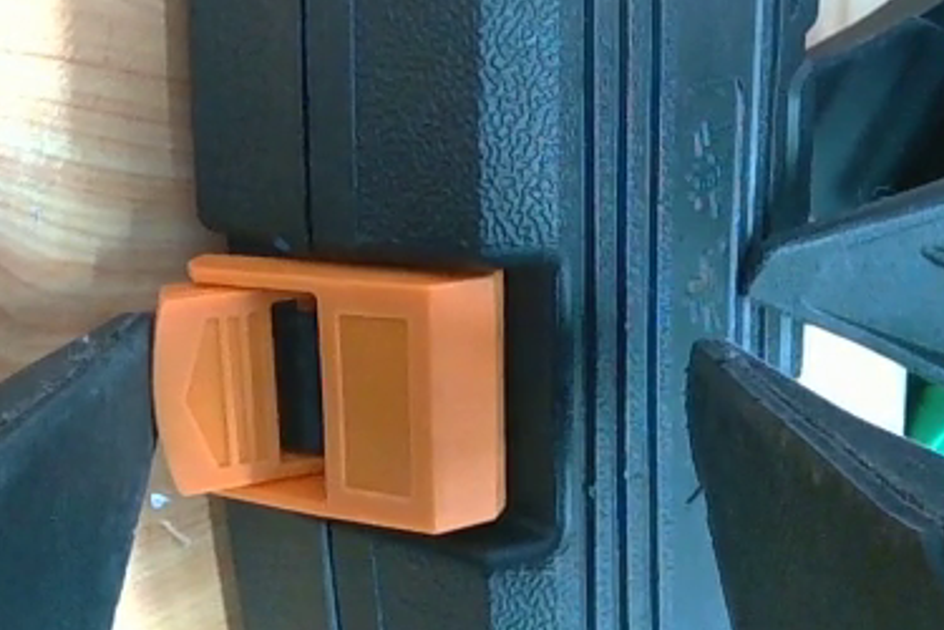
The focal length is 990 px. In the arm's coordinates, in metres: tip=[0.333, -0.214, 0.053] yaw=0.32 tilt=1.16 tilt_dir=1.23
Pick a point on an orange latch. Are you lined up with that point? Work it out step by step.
Orange latch: at (333, 419)
Spot straight below the gripper: (423, 347)
Offset right in the image ≈ -0.018 m
Offset up in the image ≈ -0.008 m
Image right, in the arm's axes = (cos(yaw), sin(yaw)) = (cos(0.32), sin(0.32)) = (0.949, 0.315)
Image up, in the arm's axes = (-sin(yaw), cos(yaw)) = (-0.315, 0.949)
Move = offset right · image right + offset up · image up = -0.018 · (0.949, 0.315) + (-0.008) · (-0.315, 0.949) = (-0.015, -0.013) m
New position = tip + move = (0.333, -0.214) + (-0.015, -0.013) = (0.318, -0.227) m
Length of the move = √((-0.015)² + (-0.013)²) = 0.01985 m
Lined up (within 0.02 m)? 0.01985 < 0.02, so yes
